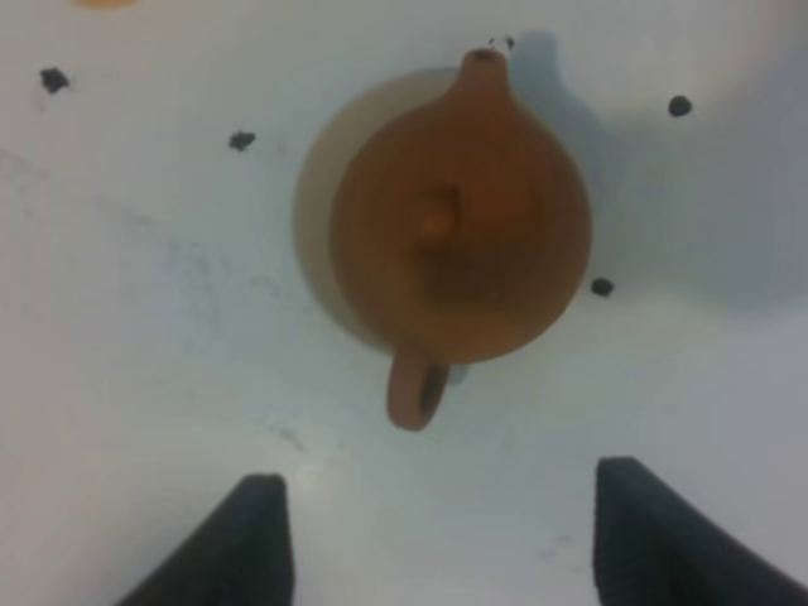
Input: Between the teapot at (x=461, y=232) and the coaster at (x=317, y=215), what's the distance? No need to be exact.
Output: As the crow flies, the teapot to the coaster is 9 cm.
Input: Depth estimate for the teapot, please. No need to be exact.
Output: Seen from the camera, the teapot lies at a depth of 23 cm.
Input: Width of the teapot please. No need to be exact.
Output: Width-wise, the teapot comes in at 8 cm.
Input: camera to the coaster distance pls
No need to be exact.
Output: The coaster has a depth from the camera of 30 cm.
